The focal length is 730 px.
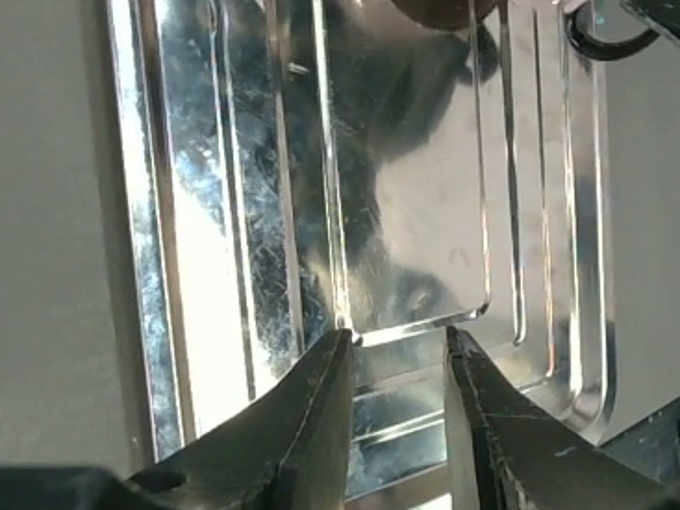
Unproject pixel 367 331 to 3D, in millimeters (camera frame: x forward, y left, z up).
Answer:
(313, -12, -33)

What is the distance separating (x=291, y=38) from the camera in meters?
0.285

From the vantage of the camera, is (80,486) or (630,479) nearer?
(80,486)

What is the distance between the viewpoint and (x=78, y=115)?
0.798ft

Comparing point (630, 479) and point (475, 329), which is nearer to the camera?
point (630, 479)

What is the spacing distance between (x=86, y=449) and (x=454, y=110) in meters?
0.210

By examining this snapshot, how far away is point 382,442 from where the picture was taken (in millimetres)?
320

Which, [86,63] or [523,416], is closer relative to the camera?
[523,416]

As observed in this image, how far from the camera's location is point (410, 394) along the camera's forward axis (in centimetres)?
32.7

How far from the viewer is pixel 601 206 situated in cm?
38.3

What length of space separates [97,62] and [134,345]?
0.317 feet

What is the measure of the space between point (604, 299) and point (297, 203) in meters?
0.196

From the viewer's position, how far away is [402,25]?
0.315 meters

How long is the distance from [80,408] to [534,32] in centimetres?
27.2

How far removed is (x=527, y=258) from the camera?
366 mm

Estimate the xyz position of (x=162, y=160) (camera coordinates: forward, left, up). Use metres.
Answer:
(0.257, 0.062, 0.033)

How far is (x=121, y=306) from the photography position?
25.3 cm

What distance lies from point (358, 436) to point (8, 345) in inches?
5.71

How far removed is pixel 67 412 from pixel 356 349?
0.117m

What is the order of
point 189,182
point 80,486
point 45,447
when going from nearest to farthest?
point 80,486 → point 45,447 → point 189,182

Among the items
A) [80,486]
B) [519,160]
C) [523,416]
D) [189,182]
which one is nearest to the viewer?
[80,486]

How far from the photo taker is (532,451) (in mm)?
83

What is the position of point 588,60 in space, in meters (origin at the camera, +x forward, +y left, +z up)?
(0.377, -0.132, 0.104)
